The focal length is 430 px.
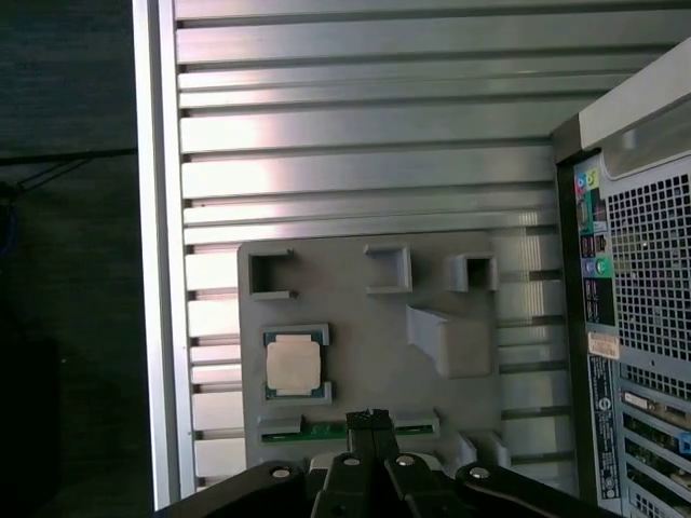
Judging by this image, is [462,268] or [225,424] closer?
[462,268]

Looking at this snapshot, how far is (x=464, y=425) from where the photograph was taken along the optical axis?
1.194 feet

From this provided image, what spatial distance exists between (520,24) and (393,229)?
0.219 m

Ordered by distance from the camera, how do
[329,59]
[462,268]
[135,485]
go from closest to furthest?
[462,268] → [329,59] → [135,485]

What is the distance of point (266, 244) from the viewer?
1.208 ft

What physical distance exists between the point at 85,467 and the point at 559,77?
141.9 cm

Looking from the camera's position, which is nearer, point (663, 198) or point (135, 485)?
point (663, 198)

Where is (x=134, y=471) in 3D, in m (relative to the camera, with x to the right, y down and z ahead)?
(-0.583, 0.580, 1.183)

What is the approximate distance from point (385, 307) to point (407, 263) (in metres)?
0.055

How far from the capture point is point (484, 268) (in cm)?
34.7

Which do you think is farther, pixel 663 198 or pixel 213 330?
pixel 213 330

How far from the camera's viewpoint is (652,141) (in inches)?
10.68

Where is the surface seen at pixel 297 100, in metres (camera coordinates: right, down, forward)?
(-0.040, -0.143, 0.376)

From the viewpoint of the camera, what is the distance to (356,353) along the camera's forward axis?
36.3 cm

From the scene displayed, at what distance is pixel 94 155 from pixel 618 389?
1.210m

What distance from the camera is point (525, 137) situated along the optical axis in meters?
0.379

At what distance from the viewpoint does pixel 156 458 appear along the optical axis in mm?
365

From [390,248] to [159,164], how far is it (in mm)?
216

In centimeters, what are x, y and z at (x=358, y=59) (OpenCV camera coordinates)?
(1.4, -18.1, 37.8)

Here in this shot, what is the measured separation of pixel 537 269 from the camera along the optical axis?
375 mm

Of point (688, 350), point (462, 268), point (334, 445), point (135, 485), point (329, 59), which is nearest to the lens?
point (688, 350)

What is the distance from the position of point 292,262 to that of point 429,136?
0.163m

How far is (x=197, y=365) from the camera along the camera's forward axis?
368 mm
